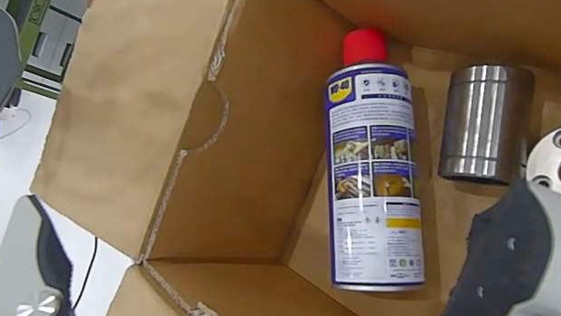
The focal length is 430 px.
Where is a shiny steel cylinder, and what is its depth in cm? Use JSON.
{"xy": [489, 98], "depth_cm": 26.3}
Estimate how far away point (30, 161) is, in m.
2.44
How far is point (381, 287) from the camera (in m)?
0.28
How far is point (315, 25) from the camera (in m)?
0.33
